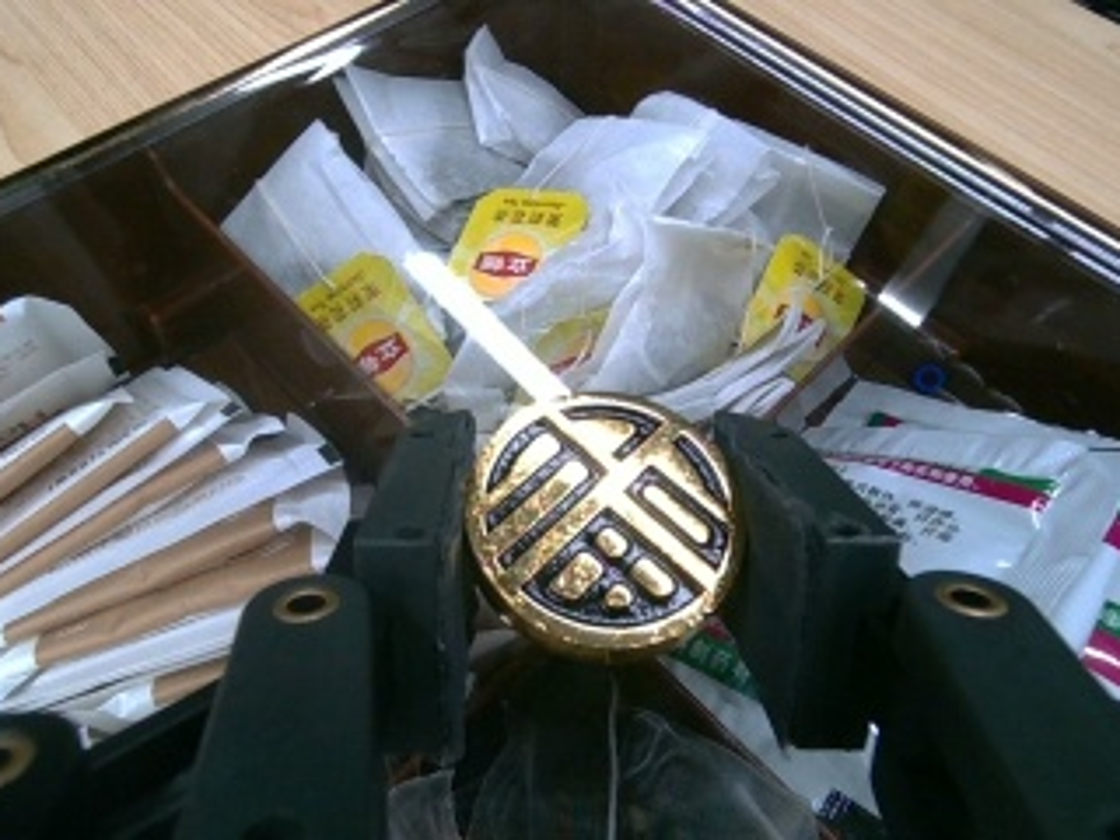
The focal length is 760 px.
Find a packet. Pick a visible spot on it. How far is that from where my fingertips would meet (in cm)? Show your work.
Where the fingertips would meet: pixel (590, 478), depth ≈ 11.2 cm
Packet: pixel (523, 113), depth ≈ 18.7 cm
Forward = object depth − fingertip depth = 18.7 − 11.2 = 7.5 cm
Right of the fingertips ≈ -1.0 cm
Down from the fingertips ≈ -8.4 cm
Straight-line distance = √(forward² + right² + down²) = √(7.5² + (-1.0)² + (-8.4)²) = 11.3 cm
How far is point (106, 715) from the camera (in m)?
0.090
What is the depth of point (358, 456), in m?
0.143
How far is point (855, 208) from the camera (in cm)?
17.7
